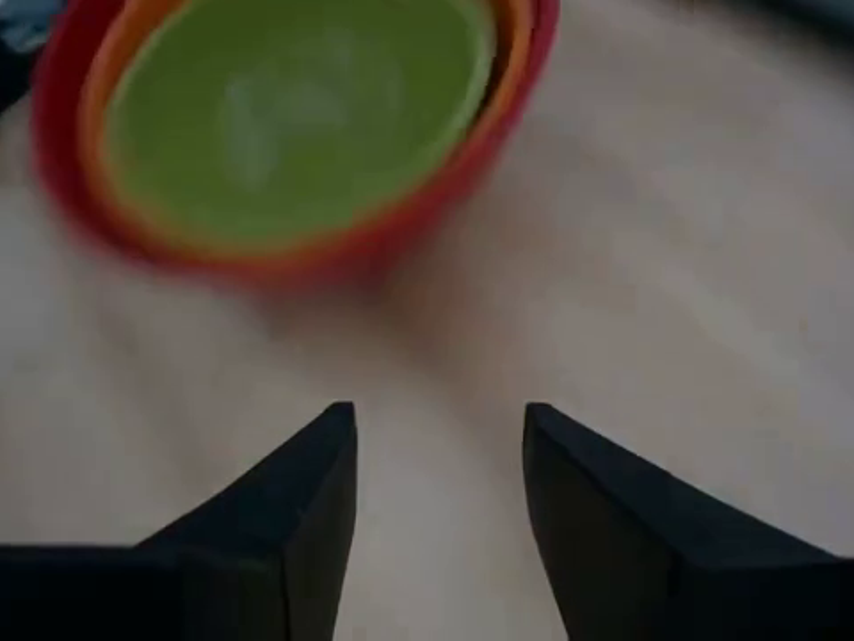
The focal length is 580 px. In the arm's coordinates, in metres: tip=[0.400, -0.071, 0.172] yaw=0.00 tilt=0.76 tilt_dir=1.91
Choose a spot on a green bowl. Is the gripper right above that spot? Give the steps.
Green bowl: at (296, 105)
Where the gripper would land: (522, 488)
Offset right in the image ≈ -0.092 m
Offset up in the image ≈ 0.182 m
Image right, in the arm's axes = (cos(yaw), sin(yaw)) = (cos(0.00), sin(0.00)) = (1.000, 0.000)
Image up, in the arm's axes = (-sin(yaw), cos(yaw)) = (0.000, 1.000)
Move = offset right × image right + offset up × image up = -0.092 × (1.000, 0.000) + 0.182 × (0.000, 1.000) = (-0.092, 0.182) m
Goal = tip + move = (0.400, -0.071) + (-0.092, 0.182) = (0.308, 0.111) m
Distance to move = √((-0.092)² + 0.182²) = 0.204 m
Lined up (within 0.02 m)? 0.204 ≥ 0.02, so no
